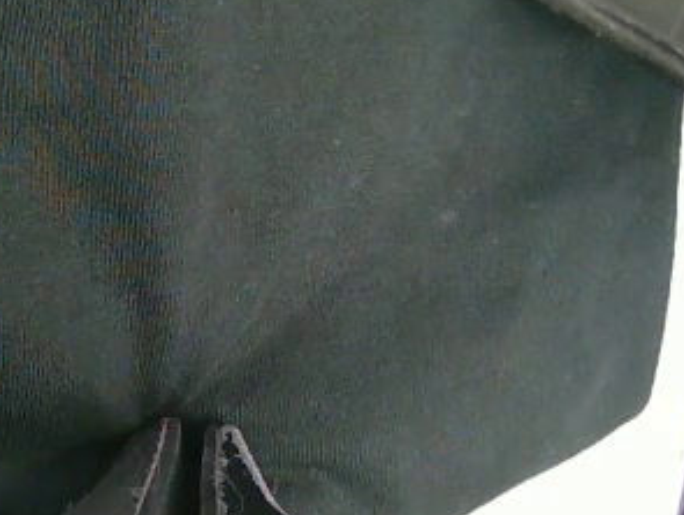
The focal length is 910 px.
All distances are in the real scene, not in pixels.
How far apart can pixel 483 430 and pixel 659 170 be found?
81 mm

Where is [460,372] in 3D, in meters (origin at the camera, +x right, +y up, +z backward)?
(0.025, -0.025, -0.201)

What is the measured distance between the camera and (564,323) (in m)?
0.231

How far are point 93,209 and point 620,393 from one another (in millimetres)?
192

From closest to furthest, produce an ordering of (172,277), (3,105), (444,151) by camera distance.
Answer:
(3,105) < (172,277) < (444,151)

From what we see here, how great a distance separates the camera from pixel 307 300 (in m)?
0.160

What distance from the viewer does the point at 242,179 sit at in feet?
0.457

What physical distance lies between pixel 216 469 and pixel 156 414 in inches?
1.08

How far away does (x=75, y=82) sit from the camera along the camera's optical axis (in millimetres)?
114

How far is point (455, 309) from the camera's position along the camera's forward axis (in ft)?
0.635

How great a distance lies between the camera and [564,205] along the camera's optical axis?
215 millimetres

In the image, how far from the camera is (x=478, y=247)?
0.195 meters

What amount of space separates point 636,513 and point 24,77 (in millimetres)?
314

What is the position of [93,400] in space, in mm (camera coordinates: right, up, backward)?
(-37, -21, -130)

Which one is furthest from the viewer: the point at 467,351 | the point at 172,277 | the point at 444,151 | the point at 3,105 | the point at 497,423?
the point at 497,423

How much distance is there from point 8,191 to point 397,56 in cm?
7.4

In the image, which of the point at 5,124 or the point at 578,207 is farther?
the point at 578,207

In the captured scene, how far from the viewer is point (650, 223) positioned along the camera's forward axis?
24.7 centimetres

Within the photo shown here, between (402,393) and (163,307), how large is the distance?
0.069 metres

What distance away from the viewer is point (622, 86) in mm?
213

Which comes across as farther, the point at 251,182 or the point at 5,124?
the point at 251,182

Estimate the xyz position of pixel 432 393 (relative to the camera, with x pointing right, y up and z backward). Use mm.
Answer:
(19, -29, -196)

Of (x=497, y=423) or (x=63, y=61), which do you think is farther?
(x=497, y=423)
